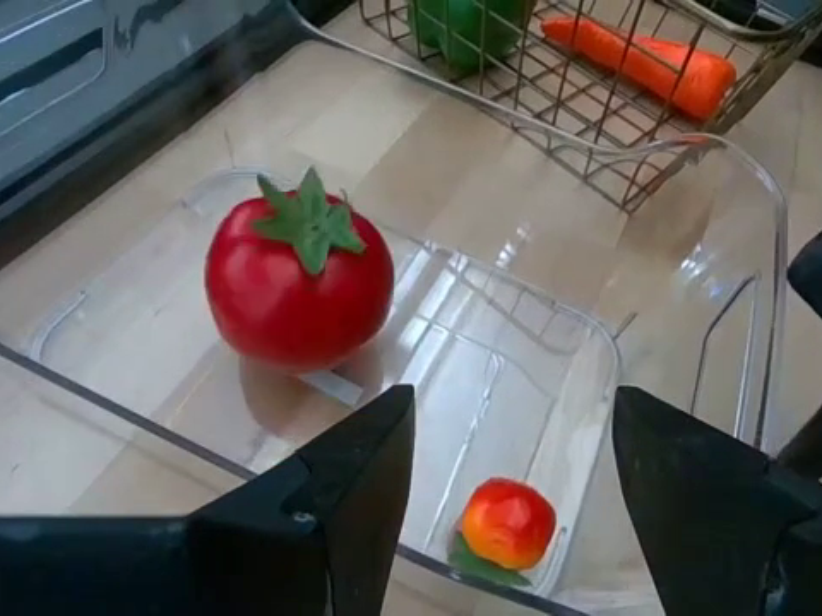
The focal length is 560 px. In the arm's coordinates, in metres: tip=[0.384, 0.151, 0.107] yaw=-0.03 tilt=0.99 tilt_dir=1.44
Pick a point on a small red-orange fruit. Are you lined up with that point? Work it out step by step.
Small red-orange fruit: pixel (504, 524)
Spot straight below the gripper: (447, 553)
Offset right in the picture ≈ 0.016 m
Offset up in the picture ≈ 0.002 m
Picture right, in the arm's axes = (cos(yaw), sin(yaw)) = (cos(-0.03), sin(-0.03)) = (1.000, -0.030)
Picture up, in the arm's axes = (-sin(yaw), cos(yaw)) = (0.030, 1.000)
Move = offset right × picture right + offset up × picture up = 0.016 × (1.000, -0.030) + 0.002 × (0.030, 1.000) = (0.016, 0.002) m
Goal = tip + move = (0.384, 0.151) + (0.016, 0.002) = (0.400, 0.153) m
Length of the move = √(0.016² + 0.002²) = 0.016 m
Lined up (within 0.02 m)? 0.016 < 0.02, so yes
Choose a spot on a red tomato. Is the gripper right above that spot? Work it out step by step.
Red tomato: pixel (298, 272)
Spot straight below the gripper: (447, 553)
Offset right in the picture ≈ -0.059 m
Offset up in the picture ≈ 0.070 m
Picture right, in the arm's axes = (cos(yaw), sin(yaw)) = (cos(-0.03), sin(-0.03)) = (1.000, -0.030)
Picture up, in the arm's axes = (-sin(yaw), cos(yaw)) = (0.030, 1.000)
Move = offset right × picture right + offset up × picture up = -0.059 × (1.000, -0.030) + 0.070 × (0.030, 1.000) = (-0.057, 0.072) m
Goal = tip + move = (0.384, 0.151) + (-0.057, 0.072) = (0.327, 0.223) m
Length of the move = √((-0.057)² + 0.072²) = 0.092 m
Lined up (within 0.02 m)? 0.092 ≥ 0.02, so no
